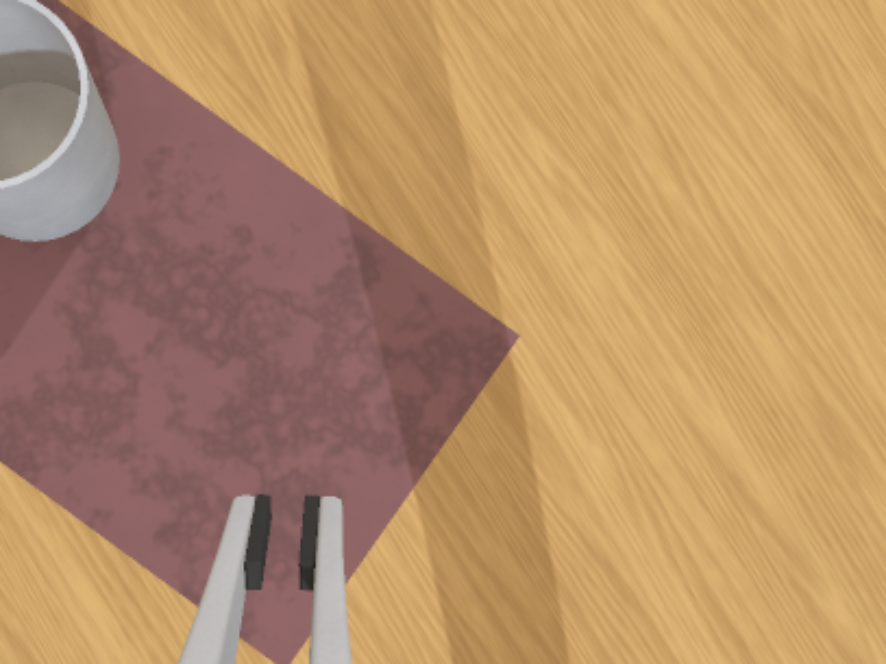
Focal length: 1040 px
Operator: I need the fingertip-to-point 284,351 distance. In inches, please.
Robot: 14.0
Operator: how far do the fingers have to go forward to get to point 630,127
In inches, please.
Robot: 16.1
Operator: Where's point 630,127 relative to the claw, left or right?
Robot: right
